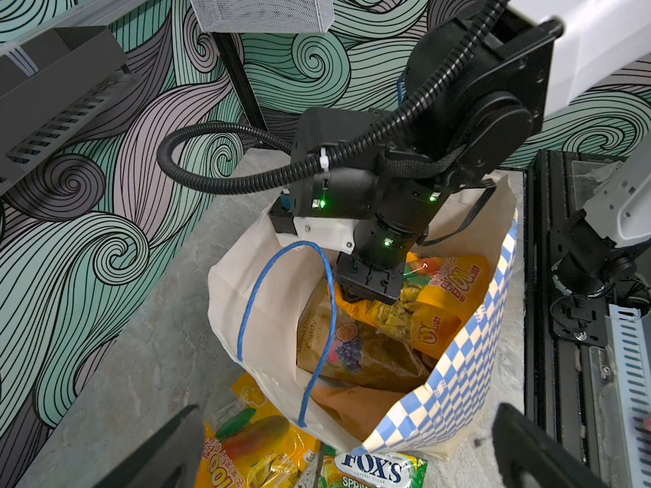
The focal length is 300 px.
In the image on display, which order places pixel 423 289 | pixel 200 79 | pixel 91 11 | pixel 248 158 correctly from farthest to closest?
pixel 248 158 > pixel 200 79 > pixel 91 11 > pixel 423 289

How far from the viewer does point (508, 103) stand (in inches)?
6.30

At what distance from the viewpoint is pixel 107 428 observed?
1.701 feet

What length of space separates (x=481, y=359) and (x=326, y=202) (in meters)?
0.181

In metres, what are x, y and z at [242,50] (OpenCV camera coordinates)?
(-0.201, -0.445, 0.754)

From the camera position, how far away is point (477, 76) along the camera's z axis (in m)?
0.157

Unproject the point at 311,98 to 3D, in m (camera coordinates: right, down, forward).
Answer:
(-0.034, -0.353, 0.780)

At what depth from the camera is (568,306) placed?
1.432ft

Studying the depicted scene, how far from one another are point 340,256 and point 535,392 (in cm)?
36.7

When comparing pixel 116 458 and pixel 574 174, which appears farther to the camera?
pixel 574 174

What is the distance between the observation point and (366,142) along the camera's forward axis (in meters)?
0.177

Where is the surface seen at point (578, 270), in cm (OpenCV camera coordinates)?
(37.4, 3.6, 41.3)

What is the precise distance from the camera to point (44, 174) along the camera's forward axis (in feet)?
1.641

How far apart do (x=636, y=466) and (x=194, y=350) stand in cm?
65.5

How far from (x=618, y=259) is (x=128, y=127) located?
0.815 metres

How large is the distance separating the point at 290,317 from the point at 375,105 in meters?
0.532

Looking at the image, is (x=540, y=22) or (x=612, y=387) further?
(x=612, y=387)

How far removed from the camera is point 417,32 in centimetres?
57.5

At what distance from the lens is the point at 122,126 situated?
0.589 meters

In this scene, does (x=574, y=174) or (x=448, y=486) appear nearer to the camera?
(x=448, y=486)

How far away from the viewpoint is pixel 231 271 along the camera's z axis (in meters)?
0.298

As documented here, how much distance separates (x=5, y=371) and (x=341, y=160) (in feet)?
2.065

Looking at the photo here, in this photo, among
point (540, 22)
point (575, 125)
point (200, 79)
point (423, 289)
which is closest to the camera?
point (540, 22)
